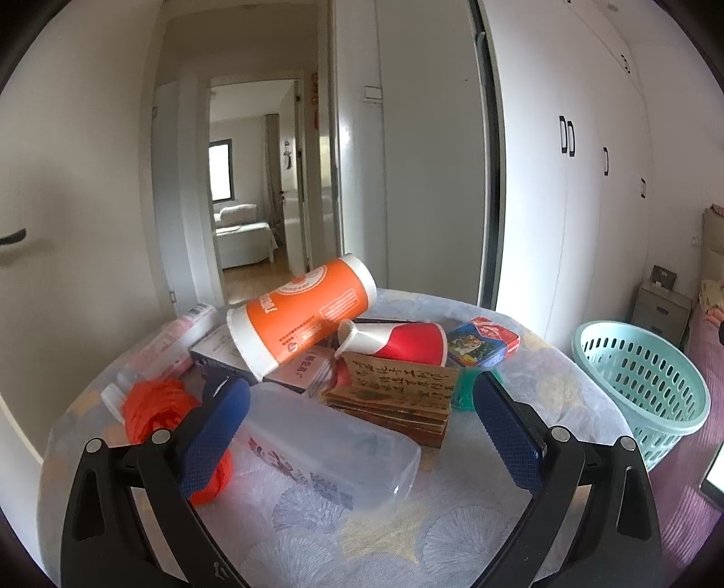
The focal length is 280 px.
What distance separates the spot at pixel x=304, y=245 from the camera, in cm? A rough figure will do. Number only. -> 245
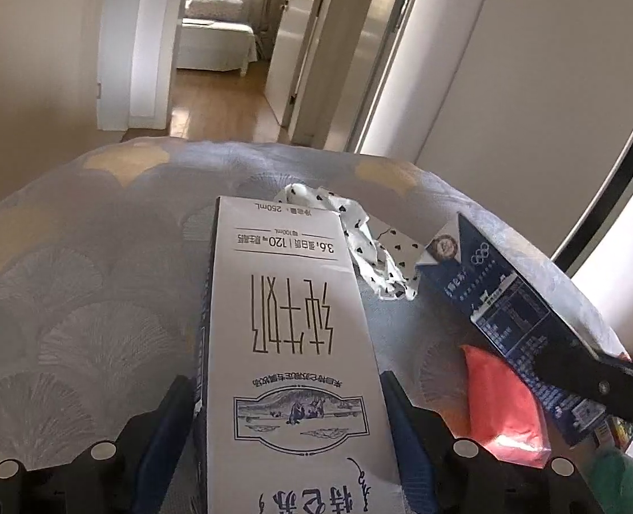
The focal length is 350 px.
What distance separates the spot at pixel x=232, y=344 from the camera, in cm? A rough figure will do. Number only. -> 10
